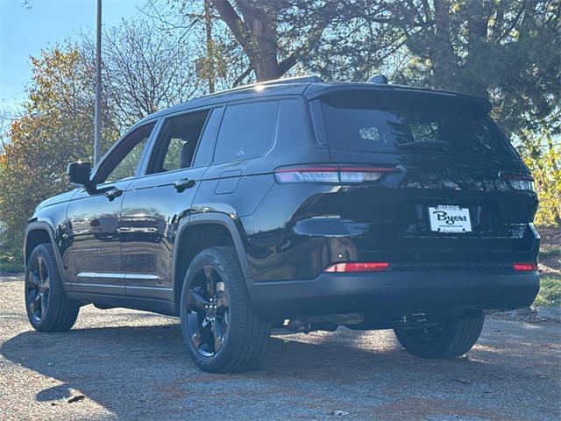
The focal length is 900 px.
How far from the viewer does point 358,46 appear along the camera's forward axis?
49.7ft

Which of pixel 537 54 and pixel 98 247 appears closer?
pixel 98 247

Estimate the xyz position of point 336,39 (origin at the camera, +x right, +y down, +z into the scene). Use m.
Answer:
(0.94, -2.89, 15.30)

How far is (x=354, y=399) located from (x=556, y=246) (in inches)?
521

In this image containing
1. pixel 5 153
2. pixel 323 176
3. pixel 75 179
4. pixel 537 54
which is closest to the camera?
pixel 323 176

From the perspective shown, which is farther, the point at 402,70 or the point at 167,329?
the point at 402,70

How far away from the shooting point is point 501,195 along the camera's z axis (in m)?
5.54

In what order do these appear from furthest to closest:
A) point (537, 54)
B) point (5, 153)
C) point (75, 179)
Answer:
point (5, 153) → point (537, 54) → point (75, 179)

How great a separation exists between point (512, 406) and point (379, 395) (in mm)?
709

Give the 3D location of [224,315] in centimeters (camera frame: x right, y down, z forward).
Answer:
(-35, 65, 560)

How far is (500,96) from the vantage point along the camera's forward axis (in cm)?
1391

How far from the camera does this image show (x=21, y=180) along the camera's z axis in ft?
87.6

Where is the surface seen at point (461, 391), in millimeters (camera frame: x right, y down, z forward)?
(1036, 1036, 5168)

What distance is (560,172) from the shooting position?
18625 mm

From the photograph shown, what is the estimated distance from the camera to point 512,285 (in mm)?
5508

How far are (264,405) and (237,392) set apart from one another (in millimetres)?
374

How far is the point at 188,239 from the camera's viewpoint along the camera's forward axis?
6.05 meters

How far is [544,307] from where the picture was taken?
9.90 metres

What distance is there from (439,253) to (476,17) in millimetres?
9279

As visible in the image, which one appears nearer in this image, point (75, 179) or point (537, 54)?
point (75, 179)

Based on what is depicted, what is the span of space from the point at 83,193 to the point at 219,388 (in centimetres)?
308

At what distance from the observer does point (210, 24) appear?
1919cm

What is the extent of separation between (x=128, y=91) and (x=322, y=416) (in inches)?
919
